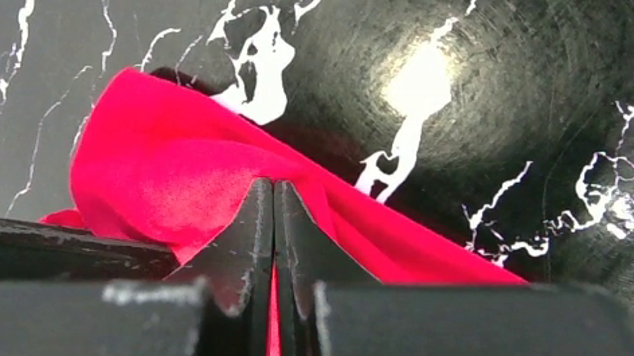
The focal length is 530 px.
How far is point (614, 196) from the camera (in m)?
0.133
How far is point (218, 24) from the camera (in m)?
0.189
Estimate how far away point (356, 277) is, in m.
0.082
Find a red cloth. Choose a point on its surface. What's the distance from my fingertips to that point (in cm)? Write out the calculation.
Where the fingertips would meet: pixel (273, 192), depth ≈ 14.9 cm
Red cloth: pixel (164, 168), depth ≈ 19.4 cm
Ahead = object depth - fingertip depth = 19.4 - 14.9 = 4.5 cm
Right of the fingertips ≈ -4.0 cm
Down from the fingertips ≈ -0.3 cm
Total distance = √(ahead² + right² + down²) = √(4.5² + (-4.0)² + (-0.3)²) = 6.0 cm
